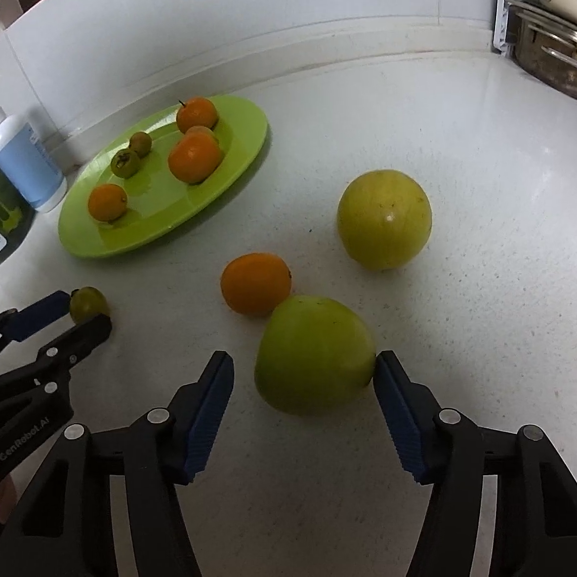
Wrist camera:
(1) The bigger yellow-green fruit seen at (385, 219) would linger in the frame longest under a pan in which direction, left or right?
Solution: right
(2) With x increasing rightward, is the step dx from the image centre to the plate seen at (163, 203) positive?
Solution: no
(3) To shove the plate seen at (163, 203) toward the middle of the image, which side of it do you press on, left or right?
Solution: left
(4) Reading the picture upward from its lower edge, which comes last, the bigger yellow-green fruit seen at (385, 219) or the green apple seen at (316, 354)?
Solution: the bigger yellow-green fruit
